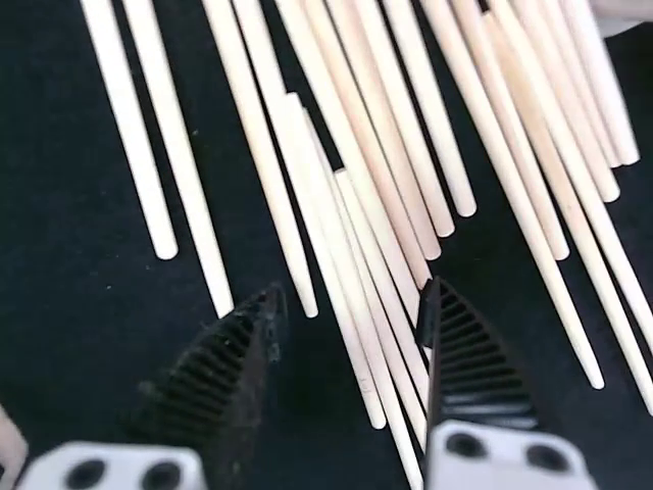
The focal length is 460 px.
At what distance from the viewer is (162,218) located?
0.424 feet

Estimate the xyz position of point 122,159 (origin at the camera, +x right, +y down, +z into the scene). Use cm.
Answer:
(-5.2, -2.1, 12.2)

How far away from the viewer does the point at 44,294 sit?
13.1cm

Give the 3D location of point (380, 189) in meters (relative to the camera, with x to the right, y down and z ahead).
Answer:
(0.018, -0.015, 0.138)

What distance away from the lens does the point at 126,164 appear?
0.12 meters

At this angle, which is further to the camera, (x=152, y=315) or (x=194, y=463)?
(x=152, y=315)

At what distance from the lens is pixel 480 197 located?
148 millimetres

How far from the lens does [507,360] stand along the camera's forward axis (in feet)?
0.31

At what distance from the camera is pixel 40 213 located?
0.12 meters

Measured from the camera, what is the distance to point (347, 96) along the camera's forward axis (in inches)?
4.97

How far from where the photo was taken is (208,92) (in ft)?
0.39

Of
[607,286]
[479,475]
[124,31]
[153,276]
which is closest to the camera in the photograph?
[479,475]

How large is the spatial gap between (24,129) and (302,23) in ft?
0.24

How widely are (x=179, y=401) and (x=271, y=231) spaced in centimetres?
6.0

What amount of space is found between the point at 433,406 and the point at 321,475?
4.32 inches

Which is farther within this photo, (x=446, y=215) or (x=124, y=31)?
(x=446, y=215)

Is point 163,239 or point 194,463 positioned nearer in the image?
point 194,463

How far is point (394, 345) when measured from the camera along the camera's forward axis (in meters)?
0.16

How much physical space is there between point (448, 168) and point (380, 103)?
0.03 metres

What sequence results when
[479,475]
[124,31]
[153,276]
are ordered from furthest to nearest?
[153,276] > [124,31] > [479,475]

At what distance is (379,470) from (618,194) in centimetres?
13.4

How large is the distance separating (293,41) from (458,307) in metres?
0.08

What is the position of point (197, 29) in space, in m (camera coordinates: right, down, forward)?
(-0.030, -0.051, 0.113)
